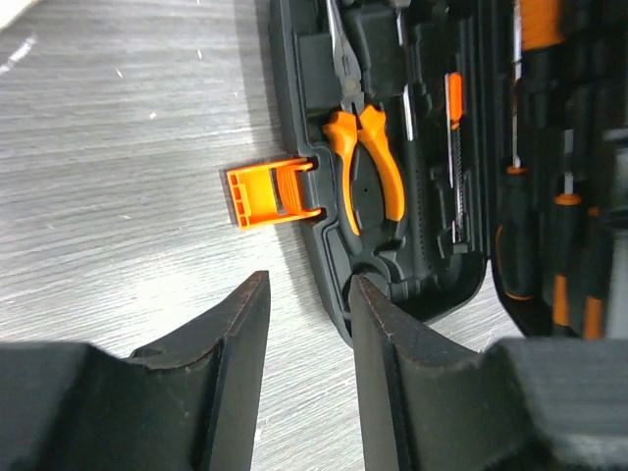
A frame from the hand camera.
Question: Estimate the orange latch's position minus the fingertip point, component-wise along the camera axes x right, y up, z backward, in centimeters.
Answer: [-3.5, 4.9, -8.1]

